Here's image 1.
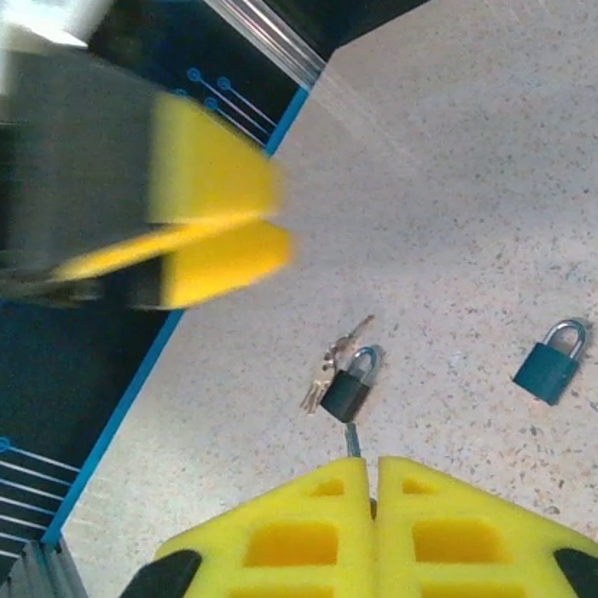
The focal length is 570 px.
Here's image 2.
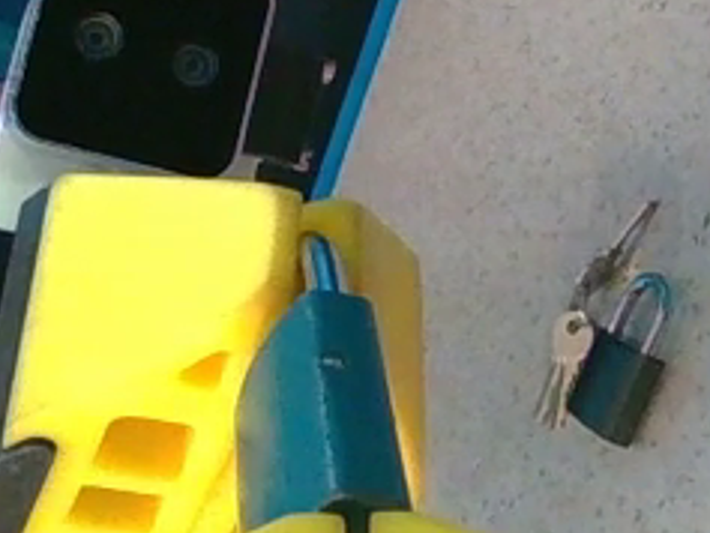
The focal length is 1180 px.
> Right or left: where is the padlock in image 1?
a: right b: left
a: right
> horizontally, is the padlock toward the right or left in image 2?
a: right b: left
a: right
